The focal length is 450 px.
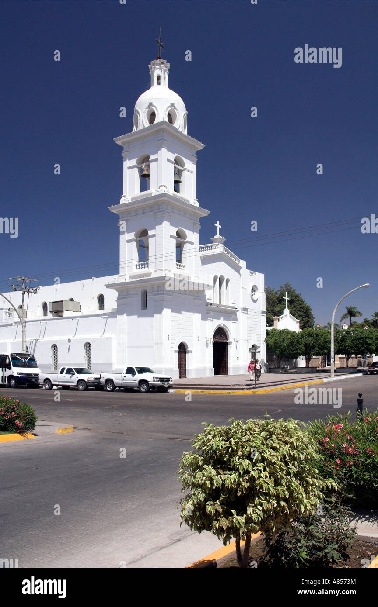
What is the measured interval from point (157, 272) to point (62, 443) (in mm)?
22023

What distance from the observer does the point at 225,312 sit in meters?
39.6

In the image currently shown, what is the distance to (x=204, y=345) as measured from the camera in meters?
36.4

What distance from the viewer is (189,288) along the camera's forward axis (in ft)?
113

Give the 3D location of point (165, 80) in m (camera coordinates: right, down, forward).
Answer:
(-1.92, -17.94, 36.44)

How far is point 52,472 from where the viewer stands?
8.66m

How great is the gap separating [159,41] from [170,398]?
29.3 metres

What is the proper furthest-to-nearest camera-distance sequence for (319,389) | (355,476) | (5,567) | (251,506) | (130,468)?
1. (319,389)
2. (130,468)
3. (355,476)
4. (5,567)
5. (251,506)

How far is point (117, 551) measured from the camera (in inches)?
193

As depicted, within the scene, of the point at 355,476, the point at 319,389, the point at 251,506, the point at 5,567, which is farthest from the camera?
the point at 319,389

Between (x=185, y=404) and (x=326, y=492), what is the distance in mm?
14497

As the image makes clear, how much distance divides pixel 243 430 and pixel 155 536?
2.41 m

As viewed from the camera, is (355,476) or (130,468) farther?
(130,468)

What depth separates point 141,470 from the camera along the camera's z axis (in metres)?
8.66

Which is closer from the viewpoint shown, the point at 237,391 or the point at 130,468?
the point at 130,468

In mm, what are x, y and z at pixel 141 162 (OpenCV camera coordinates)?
(-3793, -11206, 35906)

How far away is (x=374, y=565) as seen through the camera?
3943 millimetres

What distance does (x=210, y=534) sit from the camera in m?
5.50

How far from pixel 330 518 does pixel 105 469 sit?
17.7 ft

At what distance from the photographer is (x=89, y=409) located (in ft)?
61.2

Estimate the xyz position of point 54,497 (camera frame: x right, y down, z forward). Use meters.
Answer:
(-2.09, 3.00, 7.01)

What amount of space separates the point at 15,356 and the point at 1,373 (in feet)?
5.92
